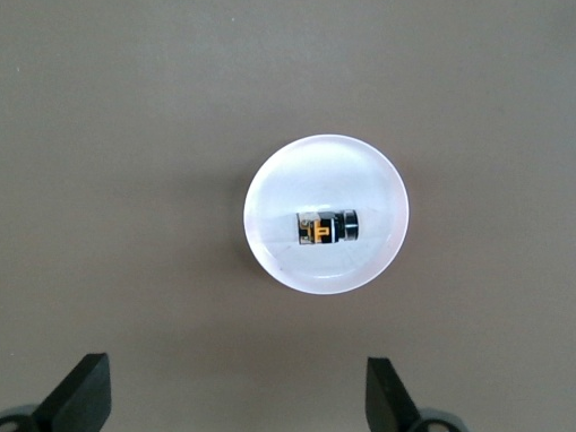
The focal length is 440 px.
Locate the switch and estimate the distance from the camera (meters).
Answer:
[327, 227], 0.476 meters

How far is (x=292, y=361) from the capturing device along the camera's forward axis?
0.551m

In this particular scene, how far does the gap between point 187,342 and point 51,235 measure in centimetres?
20.7

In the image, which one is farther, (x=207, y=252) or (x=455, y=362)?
(x=455, y=362)

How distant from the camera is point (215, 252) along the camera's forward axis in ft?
1.694

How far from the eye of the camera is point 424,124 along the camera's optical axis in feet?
1.603

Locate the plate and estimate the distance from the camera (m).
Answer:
[325,169], 0.489 m

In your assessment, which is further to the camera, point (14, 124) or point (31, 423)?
point (14, 124)

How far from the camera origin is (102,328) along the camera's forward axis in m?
0.534

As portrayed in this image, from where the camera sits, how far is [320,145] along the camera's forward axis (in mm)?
480

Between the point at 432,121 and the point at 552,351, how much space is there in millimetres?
328

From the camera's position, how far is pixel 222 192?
0.500 metres

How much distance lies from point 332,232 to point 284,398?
0.239 meters

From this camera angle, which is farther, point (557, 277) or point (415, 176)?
point (557, 277)

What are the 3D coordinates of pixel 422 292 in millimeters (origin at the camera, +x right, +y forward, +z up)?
(162, 535, -92)

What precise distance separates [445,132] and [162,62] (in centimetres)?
32.0

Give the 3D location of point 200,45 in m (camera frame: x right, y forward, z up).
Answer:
(-0.093, 0.461, 0.183)

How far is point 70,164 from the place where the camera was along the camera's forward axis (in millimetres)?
486

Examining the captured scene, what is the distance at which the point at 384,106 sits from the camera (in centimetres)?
48.3
